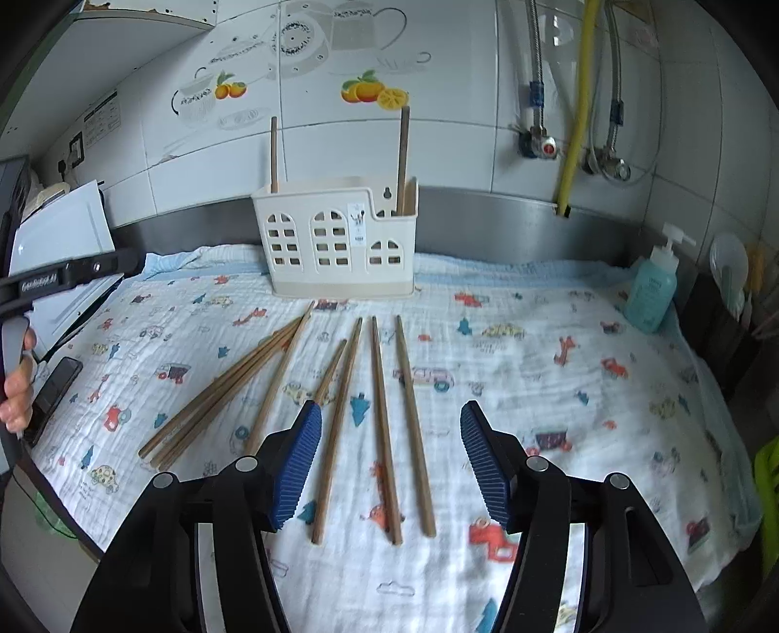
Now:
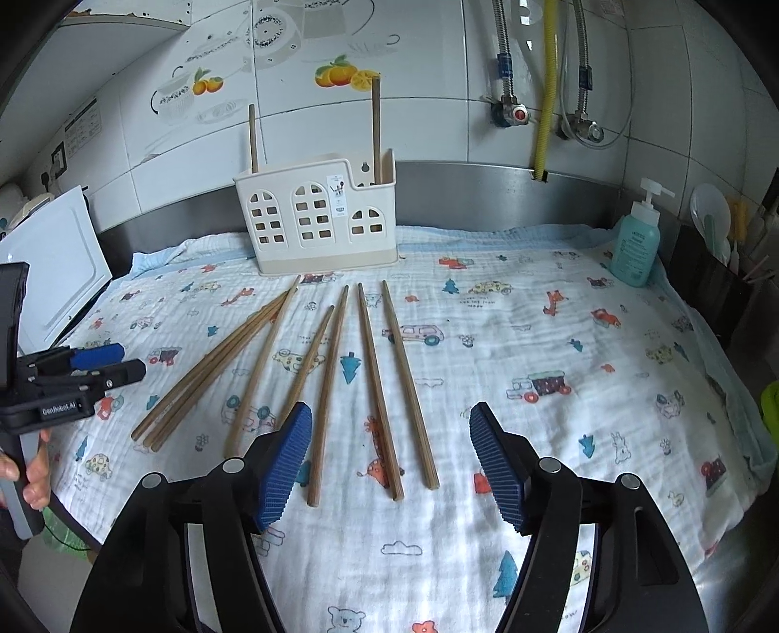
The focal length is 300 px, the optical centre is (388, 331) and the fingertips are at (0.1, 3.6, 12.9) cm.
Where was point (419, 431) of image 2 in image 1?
[422, 479]
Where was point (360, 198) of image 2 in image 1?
[380, 229]
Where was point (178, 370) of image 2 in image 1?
[187, 390]
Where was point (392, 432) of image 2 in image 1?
[396, 478]
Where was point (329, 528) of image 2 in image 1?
[330, 564]
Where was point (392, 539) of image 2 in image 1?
[388, 579]
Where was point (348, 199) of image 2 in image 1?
[368, 229]
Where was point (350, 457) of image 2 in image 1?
[354, 501]
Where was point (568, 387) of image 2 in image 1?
[569, 444]
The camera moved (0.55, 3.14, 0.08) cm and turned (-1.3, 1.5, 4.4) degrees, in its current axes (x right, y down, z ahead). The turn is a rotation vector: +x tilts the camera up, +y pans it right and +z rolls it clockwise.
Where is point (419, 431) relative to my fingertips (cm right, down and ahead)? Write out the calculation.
In image 1: (422, 479)
Lens distortion: too large to triangulate
Depth by eye ≈ 19.3 cm
Right of the camera ≈ 2.1 cm
Down from the camera ≈ 6.7 cm
Offset = (right, down, depth) − fingertips = (2.1, 6.7, 19.3) − (0.1, 3.6, 12.9) = (2.0, 3.1, 6.4) cm
If I closed now, would that point be between the fingertips? no
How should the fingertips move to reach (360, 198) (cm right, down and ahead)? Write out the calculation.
In image 1: (380, 229)
Lens distortion: too large to triangulate
Depth by eye ≈ 31.5 cm
Right of the camera ≈ -3.3 cm
Down from the camera ≈ -15.0 cm
Offset = (right, down, depth) − fingertips = (-3.3, -15.0, 31.5) − (0.1, 3.6, 12.9) = (-3.4, -18.6, 18.6) cm
If I closed now, would that point be between the fingertips? no
